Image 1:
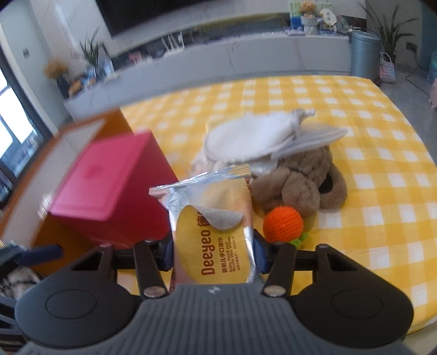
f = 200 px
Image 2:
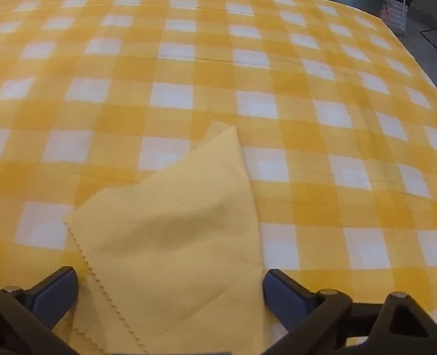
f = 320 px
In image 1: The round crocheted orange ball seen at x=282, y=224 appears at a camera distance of 7 inches.
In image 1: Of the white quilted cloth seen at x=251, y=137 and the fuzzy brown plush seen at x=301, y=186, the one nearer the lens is the fuzzy brown plush.
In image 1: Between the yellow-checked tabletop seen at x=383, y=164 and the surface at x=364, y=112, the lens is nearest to the yellow-checked tabletop seen at x=383, y=164.
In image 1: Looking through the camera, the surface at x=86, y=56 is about 61 inches away.
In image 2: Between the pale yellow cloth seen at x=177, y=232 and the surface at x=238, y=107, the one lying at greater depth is the surface at x=238, y=107.
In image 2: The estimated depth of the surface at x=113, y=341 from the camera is 4 inches.
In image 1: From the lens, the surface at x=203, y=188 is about 5 inches away.
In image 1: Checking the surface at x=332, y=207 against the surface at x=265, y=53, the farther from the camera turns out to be the surface at x=265, y=53.
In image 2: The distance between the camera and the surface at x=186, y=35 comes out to 10 inches.
